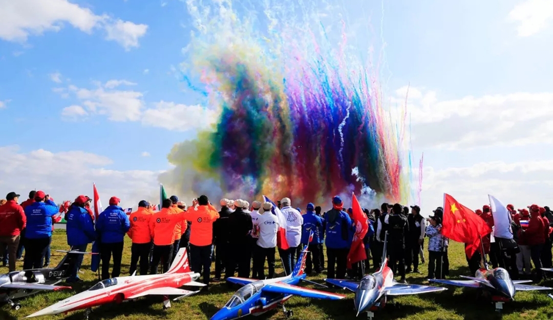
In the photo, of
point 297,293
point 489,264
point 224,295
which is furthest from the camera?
point 489,264

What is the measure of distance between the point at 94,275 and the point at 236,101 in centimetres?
3199

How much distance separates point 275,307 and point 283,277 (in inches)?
34.3

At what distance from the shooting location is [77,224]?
1077 cm

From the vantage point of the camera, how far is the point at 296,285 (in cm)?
969

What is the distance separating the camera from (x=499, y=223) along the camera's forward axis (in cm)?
1166

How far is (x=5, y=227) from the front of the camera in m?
11.0

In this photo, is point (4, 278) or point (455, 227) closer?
point (4, 278)

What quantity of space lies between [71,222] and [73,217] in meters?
0.21

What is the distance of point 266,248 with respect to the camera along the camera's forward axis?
424 inches

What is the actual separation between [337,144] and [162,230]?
35272 millimetres

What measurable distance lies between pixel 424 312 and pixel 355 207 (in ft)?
11.5

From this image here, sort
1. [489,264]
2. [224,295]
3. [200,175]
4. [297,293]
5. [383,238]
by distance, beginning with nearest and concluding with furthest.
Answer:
[297,293], [224,295], [383,238], [489,264], [200,175]

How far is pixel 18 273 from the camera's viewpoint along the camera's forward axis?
8836mm

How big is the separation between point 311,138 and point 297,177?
16.4 feet

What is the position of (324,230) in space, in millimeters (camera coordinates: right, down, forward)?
(1898, 2791, 14406)

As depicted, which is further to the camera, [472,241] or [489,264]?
[489,264]

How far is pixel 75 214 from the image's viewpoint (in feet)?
35.2

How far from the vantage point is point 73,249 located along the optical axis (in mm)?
10875

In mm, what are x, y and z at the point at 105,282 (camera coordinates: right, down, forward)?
(-3770, 2699, 8000)

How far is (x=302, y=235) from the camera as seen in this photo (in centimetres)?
1368

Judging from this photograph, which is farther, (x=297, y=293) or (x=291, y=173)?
(x=291, y=173)

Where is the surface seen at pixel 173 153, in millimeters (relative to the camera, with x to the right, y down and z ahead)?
(-11775, -734, 41688)
